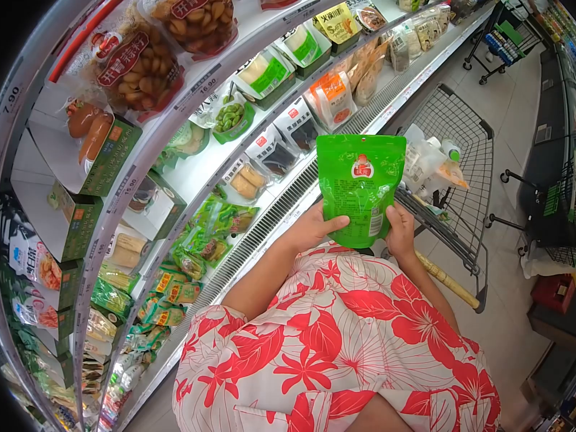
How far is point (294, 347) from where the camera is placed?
20.0cm

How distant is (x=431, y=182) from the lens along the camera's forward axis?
2.609 feet

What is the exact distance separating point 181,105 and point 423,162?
2.867ft

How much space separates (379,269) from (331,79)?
0.751m

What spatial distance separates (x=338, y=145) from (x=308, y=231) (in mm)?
152

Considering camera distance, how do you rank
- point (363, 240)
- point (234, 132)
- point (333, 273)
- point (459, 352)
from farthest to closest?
point (234, 132)
point (363, 240)
point (333, 273)
point (459, 352)

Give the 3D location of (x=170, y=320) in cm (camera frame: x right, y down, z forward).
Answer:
(-60.9, 51.8, 92.3)

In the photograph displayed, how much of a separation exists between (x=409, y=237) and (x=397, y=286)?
0.331ft

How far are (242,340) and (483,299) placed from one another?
0.649 metres

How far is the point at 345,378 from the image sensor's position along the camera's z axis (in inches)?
6.28

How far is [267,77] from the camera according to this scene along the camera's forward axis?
502mm

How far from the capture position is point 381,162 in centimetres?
33.1

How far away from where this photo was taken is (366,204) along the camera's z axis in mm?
360

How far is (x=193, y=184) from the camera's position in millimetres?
601

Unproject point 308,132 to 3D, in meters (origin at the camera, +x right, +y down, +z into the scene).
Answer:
(0.079, -0.348, 0.879)

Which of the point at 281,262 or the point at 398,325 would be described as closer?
the point at 398,325

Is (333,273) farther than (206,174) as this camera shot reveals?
No

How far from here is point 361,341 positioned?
0.202 meters

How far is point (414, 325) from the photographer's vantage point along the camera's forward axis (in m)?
0.223

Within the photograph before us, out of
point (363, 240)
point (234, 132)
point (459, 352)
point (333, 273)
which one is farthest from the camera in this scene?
point (234, 132)

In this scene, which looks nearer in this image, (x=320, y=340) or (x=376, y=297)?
(x=320, y=340)

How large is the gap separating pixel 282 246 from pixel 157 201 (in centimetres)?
46.1

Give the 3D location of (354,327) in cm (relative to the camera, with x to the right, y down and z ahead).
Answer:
(7.4, 12.7, 22.2)
